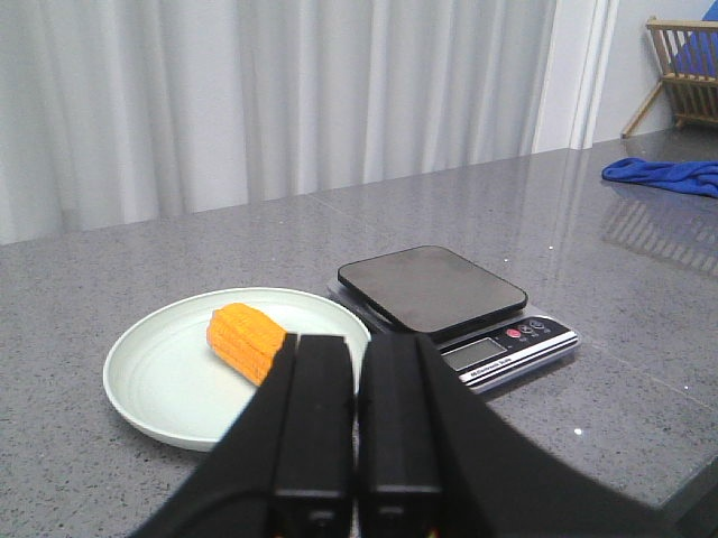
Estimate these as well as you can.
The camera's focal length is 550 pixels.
the surface at <119, 111> depth value - 0.68 metres
farther of the surface at <508, 362> and the surface at <672, 50> - The surface at <672, 50>
the surface at <9, 71> depth estimate - 0.61 metres
Euclidean the surface at <508, 362>–the surface at <296, 71> - 0.55 metres
